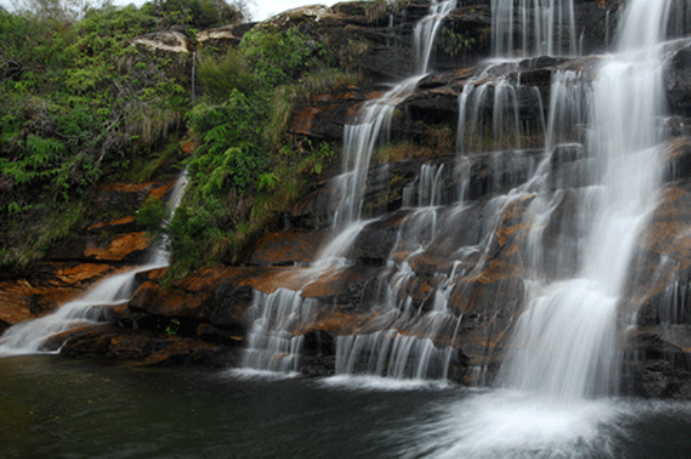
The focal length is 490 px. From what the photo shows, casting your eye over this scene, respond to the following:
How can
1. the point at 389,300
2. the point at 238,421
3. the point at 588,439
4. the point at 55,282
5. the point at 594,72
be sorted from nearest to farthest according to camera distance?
1. the point at 588,439
2. the point at 238,421
3. the point at 389,300
4. the point at 594,72
5. the point at 55,282

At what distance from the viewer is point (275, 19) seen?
18033mm

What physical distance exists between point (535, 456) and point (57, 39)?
21.6 meters

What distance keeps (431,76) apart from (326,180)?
4547 mm

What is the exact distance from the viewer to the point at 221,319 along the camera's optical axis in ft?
31.8

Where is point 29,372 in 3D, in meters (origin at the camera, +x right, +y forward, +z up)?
(-5.52, 9.09, -2.52)

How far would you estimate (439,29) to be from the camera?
15.9 metres

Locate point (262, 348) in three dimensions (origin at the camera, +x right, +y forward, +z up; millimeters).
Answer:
(-1481, 9040, -2159)

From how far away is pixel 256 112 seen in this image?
13720 millimetres

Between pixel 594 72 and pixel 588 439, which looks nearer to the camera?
pixel 588 439

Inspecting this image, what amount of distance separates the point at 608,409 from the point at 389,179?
7108mm

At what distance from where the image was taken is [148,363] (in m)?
9.46

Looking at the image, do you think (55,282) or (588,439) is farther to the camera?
(55,282)

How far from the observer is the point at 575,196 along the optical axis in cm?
879

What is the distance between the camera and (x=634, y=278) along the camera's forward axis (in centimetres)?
688

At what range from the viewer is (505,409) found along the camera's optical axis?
5.99 m

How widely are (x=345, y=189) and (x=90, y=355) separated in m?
6.42

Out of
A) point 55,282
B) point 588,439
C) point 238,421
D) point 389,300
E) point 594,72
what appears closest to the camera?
point 588,439

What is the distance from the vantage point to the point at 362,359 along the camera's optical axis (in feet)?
26.3

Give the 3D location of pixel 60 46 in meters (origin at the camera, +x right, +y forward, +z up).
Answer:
(-10.62, 19.64, 6.87)

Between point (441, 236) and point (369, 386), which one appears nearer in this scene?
point (369, 386)

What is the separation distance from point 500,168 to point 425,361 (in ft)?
16.0

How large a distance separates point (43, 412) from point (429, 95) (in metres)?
10.3
